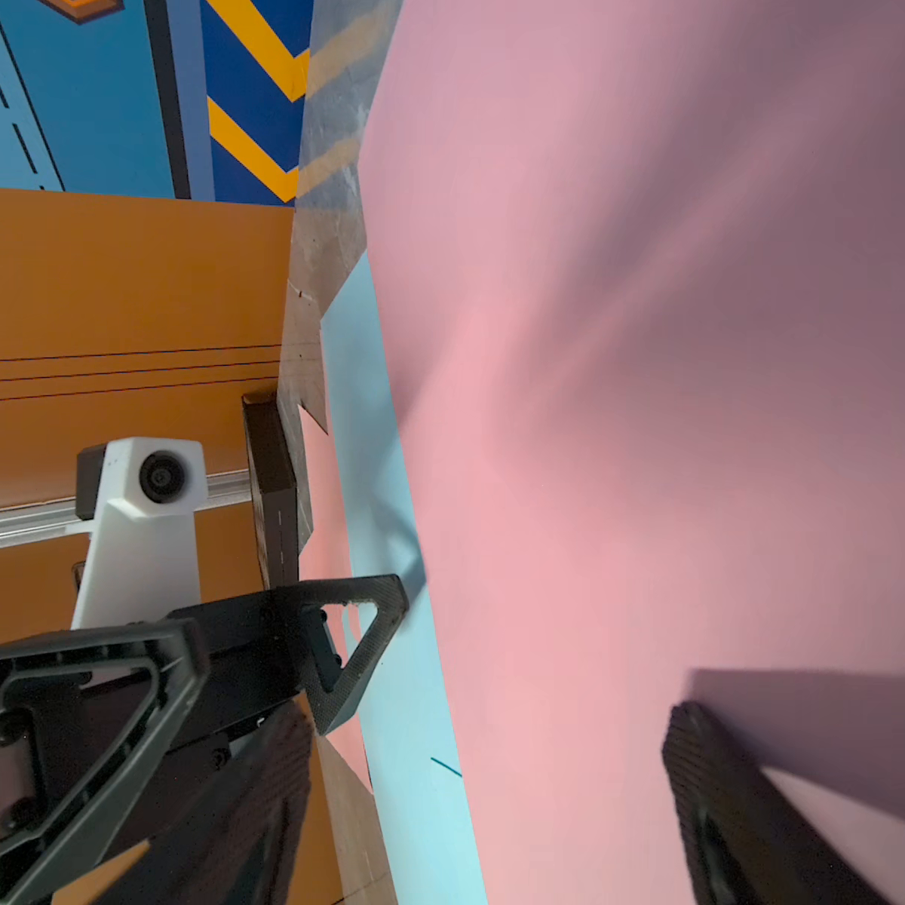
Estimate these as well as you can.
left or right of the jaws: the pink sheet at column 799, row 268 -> right
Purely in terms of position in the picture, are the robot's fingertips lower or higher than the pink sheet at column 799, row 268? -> lower
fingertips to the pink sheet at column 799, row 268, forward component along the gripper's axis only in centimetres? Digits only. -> 1.0
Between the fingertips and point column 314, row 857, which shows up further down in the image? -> point column 314, row 857
